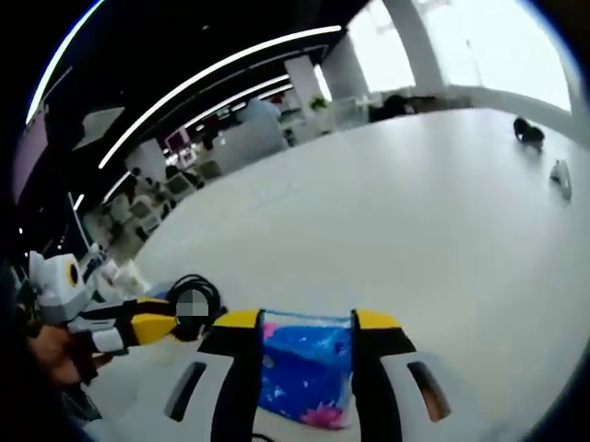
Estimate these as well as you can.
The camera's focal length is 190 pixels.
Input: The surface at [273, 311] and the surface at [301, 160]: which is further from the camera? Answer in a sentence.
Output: The surface at [301, 160] is the more distant one.
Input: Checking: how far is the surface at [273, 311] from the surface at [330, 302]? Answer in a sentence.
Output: The distance is about 0.067 m.
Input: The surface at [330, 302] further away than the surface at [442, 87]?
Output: no
